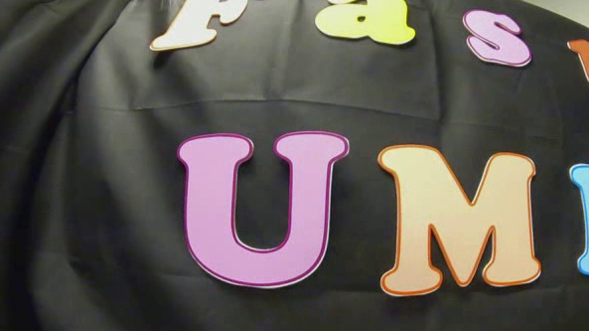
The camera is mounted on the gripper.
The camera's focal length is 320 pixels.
distance camera point (201, 162)
In cm, please. Roughly is fine. Digits only. 58
Point (260, 217) vs point (348, 27): is the first one nearer the camera? (Y/N) Y
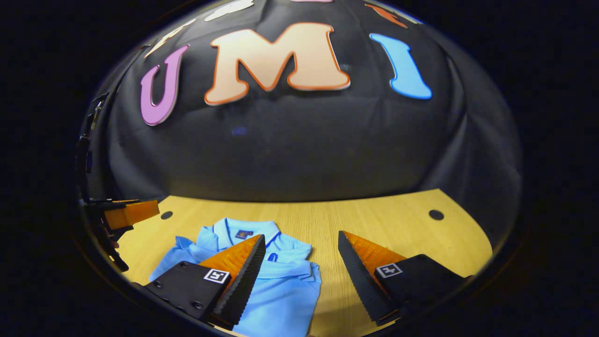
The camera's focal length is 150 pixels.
distance camera point (361, 68)
In cm, please. Roughly is fine. Digits only. 26
Point (264, 216) vs point (309, 81): is the first one nearer the camera? (Y/N) N
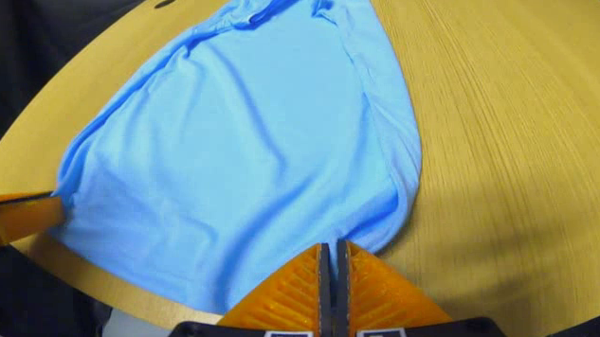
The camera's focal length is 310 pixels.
distance camera point (501, 266)
In cm, please. Roughly is fine. Digits only. 14
Point (505, 114) vs point (258, 94): is the first one nearer the camera? (Y/N) Y
